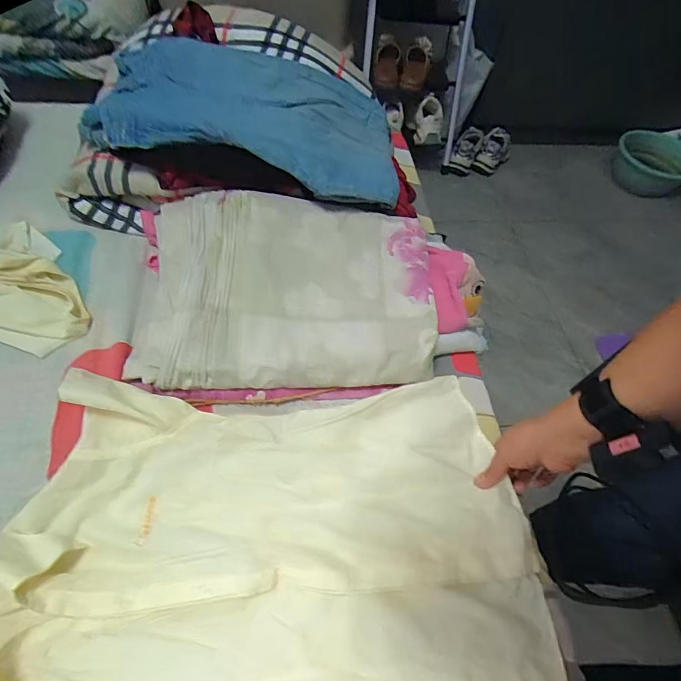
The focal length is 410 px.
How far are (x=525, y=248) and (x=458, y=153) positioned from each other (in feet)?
1.730

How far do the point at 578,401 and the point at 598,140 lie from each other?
7.087ft

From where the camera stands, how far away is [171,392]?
526 mm

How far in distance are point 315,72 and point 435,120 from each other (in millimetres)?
1081

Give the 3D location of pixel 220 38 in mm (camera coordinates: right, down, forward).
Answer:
(-215, -544, 733)

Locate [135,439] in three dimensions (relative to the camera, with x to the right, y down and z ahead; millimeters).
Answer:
(-244, 118, 486)

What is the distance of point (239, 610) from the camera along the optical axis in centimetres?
41.2

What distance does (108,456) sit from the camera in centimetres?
47.5

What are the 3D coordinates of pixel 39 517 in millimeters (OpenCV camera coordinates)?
(-323, 190, 437)

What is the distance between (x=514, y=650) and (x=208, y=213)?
2.089 ft

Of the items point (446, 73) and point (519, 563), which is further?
point (446, 73)

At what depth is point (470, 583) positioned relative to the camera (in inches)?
17.39

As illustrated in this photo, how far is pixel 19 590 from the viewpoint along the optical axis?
1.234ft

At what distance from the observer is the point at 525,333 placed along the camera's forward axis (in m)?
1.336

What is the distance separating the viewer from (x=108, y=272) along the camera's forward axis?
2.159 feet

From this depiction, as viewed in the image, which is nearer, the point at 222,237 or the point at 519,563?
the point at 519,563

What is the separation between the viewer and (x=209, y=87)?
0.604 m

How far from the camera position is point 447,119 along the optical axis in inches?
66.14

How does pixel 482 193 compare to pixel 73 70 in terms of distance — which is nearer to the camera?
pixel 73 70

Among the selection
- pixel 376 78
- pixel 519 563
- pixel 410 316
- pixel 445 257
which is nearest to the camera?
pixel 519 563

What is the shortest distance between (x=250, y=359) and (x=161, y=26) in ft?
2.215

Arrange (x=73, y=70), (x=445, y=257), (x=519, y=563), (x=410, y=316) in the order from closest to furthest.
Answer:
(x=519, y=563), (x=410, y=316), (x=445, y=257), (x=73, y=70)

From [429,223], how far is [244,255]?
41.7cm
